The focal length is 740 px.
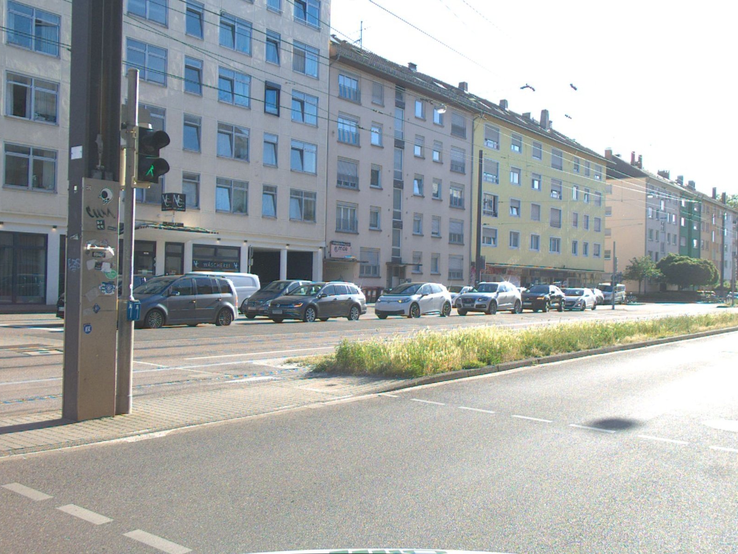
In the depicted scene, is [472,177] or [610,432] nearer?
[610,432]

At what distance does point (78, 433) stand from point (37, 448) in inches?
23.1

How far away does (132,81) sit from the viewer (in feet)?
25.4

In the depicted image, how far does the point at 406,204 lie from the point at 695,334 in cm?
3340

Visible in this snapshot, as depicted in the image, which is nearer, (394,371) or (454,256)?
(394,371)

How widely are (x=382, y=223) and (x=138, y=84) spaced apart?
44547 millimetres

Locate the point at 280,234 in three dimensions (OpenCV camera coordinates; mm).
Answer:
(-5150, -2339, 43191)

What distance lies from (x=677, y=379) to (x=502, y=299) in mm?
26308

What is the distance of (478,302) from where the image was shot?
37100 millimetres

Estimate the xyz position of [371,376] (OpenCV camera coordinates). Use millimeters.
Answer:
(27, 1377, 10825)

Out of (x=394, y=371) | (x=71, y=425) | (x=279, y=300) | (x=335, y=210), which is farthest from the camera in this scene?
(x=335, y=210)

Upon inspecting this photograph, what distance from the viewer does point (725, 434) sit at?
786 cm

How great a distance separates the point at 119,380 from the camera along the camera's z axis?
7.63 metres

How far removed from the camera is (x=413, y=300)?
3162 cm

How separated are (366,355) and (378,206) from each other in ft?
134

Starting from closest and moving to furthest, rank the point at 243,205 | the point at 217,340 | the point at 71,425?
the point at 71,425
the point at 217,340
the point at 243,205

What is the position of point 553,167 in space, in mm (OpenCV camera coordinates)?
(18550, -10498, 75319)

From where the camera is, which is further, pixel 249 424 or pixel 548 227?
pixel 548 227

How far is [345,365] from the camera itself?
1147 centimetres

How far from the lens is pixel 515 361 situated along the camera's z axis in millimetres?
12981

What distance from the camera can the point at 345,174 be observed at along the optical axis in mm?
48953

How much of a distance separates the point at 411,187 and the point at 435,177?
3436 millimetres

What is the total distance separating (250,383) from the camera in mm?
10027
